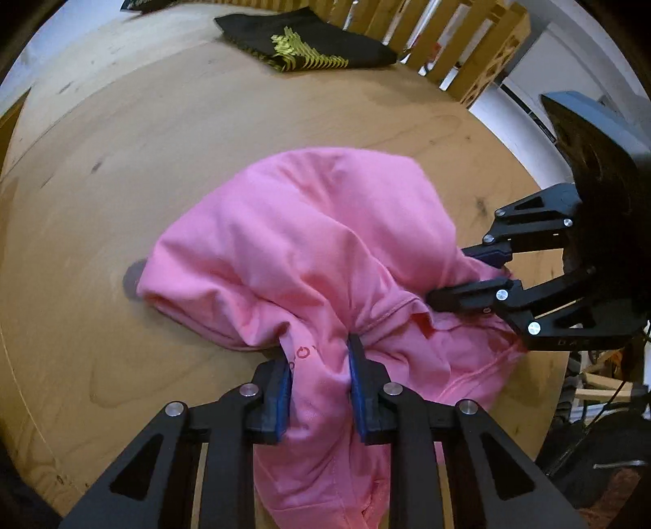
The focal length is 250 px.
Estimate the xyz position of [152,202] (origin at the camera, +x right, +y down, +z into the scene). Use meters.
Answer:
(-0.121, -0.051, 0.142)

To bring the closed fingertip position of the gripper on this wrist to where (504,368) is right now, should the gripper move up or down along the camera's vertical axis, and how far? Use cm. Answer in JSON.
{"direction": "down", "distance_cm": 3.6}

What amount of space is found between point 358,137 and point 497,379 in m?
0.247

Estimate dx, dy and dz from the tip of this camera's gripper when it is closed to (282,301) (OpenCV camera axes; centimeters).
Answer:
(-1.8, -2.2, -1.7)

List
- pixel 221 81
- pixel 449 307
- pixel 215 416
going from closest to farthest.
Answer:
pixel 215 416 → pixel 449 307 → pixel 221 81

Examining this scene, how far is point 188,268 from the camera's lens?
0.117 metres

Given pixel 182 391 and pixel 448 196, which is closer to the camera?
pixel 182 391

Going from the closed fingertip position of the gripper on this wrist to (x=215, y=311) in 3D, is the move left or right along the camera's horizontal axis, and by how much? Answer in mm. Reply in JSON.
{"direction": "left", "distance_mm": 54}

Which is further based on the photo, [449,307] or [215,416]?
[449,307]

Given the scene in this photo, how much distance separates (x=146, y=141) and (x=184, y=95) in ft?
0.262

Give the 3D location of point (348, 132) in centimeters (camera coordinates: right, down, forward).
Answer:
(2.7, -14.0, 21.8)

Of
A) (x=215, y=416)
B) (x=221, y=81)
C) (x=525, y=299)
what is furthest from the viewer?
(x=221, y=81)

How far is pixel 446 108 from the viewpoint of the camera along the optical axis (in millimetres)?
334

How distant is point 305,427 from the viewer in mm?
87

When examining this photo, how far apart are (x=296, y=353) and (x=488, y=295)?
0.109 metres

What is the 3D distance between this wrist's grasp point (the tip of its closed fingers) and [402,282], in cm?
5.8

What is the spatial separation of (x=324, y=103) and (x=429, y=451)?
295 mm

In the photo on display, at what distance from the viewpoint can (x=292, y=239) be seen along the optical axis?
11.4 centimetres

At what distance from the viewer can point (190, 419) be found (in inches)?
2.47

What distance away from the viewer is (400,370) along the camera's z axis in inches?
5.30

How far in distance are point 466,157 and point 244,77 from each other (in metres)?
0.311

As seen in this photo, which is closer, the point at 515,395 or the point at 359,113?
the point at 515,395

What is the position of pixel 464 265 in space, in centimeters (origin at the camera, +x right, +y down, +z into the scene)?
(8.5, -0.5, 13.2)

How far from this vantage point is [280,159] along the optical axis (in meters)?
0.140

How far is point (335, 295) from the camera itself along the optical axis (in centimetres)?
12.0

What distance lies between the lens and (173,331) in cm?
12.3

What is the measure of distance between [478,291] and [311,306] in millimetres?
96
